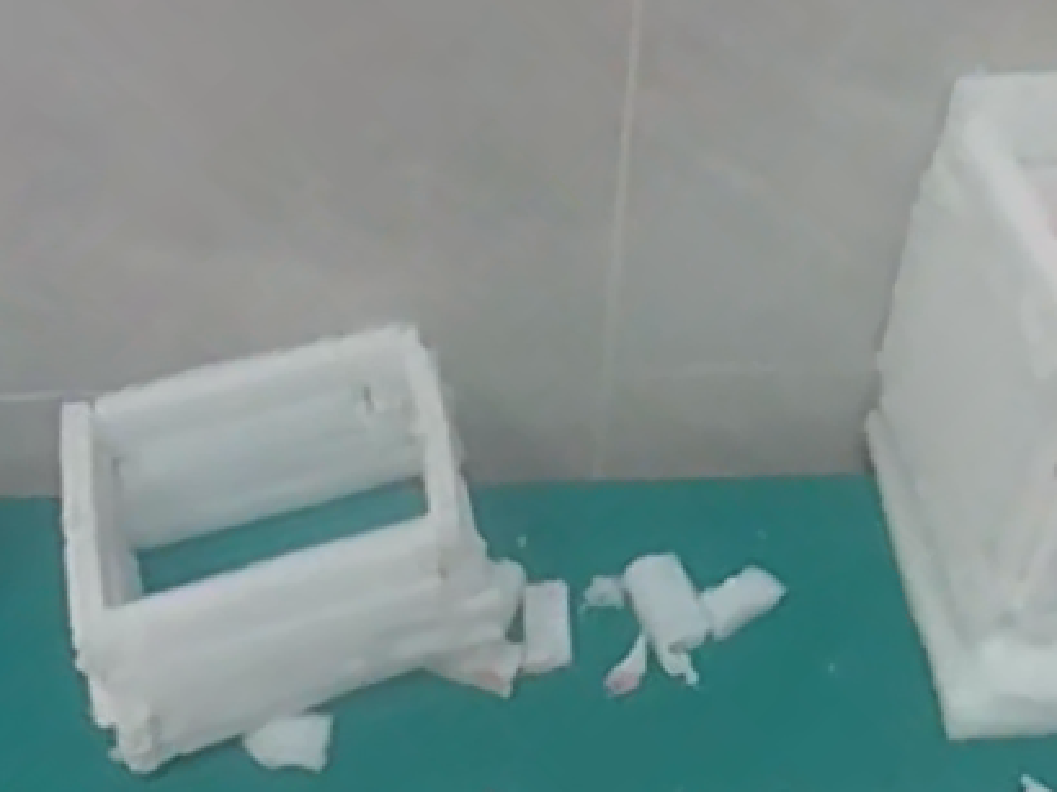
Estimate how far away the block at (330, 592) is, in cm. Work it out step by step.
Endpoints: (86, 688), (519, 568)
Physical size ≈ 25.9 cm
Apparent size = √((519 - 86)² + (688 - 568)²) = 449 px
Focal length ≈ 1550 px
Depth = focal length · physical size / apparent size = 1550 · 25.9 / 449 = 89.4 cm
